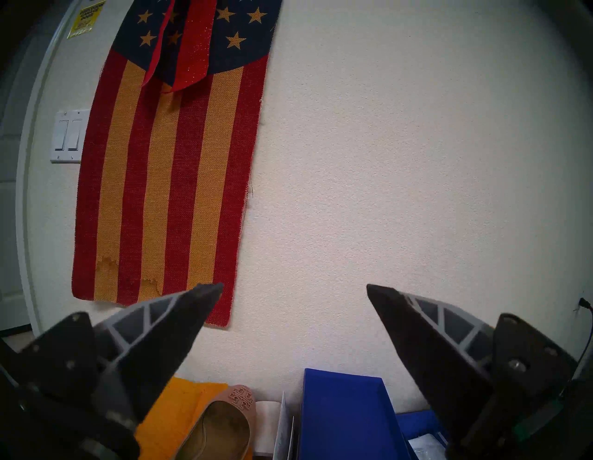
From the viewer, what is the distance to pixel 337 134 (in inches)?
15.73

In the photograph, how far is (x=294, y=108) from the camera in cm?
39.1

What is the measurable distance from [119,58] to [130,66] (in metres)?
0.037

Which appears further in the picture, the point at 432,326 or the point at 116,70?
the point at 116,70

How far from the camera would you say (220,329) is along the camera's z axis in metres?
0.446

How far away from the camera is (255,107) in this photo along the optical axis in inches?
14.94

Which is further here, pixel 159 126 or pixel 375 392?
pixel 375 392

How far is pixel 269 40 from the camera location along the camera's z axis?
364 mm

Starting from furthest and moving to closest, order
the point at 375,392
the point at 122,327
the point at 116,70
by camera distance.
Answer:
the point at 375,392 > the point at 116,70 > the point at 122,327

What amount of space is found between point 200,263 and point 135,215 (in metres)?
0.156

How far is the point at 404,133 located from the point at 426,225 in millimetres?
183

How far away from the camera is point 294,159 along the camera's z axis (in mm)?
404

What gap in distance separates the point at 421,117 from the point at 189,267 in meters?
0.531

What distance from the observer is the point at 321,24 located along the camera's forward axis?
1.206ft

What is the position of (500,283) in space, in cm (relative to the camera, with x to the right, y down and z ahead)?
(48.4, 13.0, 45.5)

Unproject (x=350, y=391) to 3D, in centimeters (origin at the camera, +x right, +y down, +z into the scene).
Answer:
(11.8, 34.6, 44.4)

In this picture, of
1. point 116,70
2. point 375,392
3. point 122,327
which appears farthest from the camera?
point 375,392

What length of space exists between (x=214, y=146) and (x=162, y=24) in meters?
0.271

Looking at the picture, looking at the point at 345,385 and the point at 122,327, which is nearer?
the point at 122,327

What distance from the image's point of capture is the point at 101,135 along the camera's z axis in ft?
1.212

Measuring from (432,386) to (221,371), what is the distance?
20.40 inches

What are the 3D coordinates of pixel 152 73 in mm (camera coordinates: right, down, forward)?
(-237, -258, 321)

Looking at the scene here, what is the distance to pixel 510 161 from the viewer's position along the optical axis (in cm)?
41.5
